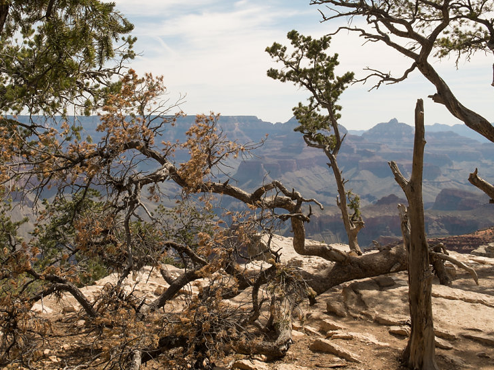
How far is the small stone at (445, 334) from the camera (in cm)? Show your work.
Endpoints: (434, 331), (457, 337)
True size ~ 36.4 cm
Apparent size = sqrt((457 - 434)**2 + (337 - 331)**2) = 24 px
Focal length ~ 410 px
Depth = focal length * true size / apparent size = 410 * 36.4 / 24 = 621.8 cm
